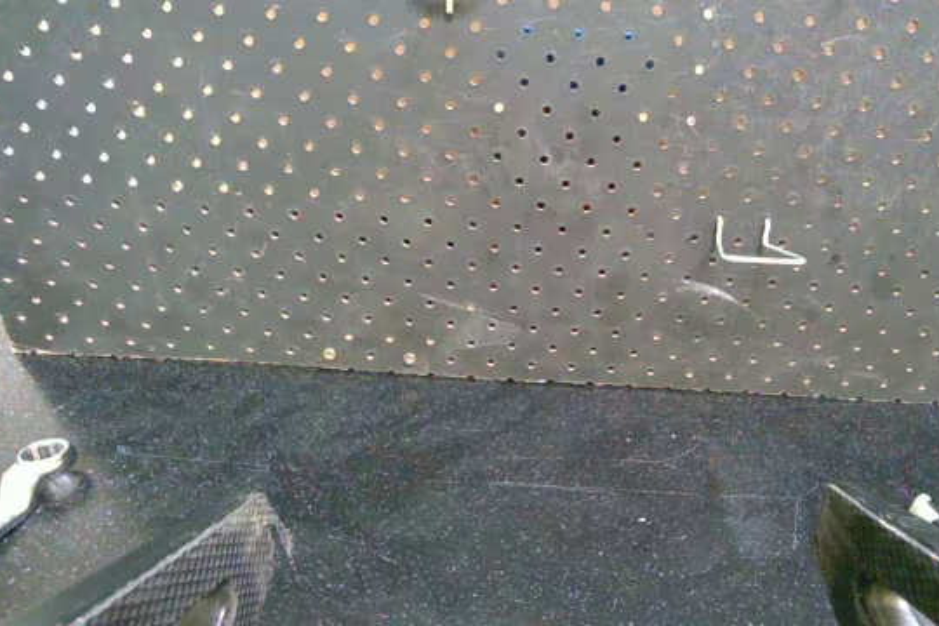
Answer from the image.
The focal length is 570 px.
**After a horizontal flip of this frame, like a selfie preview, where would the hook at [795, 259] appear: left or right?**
left

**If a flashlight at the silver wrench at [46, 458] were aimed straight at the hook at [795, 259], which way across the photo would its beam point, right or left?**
right

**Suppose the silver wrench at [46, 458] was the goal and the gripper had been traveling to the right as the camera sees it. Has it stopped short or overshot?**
overshot

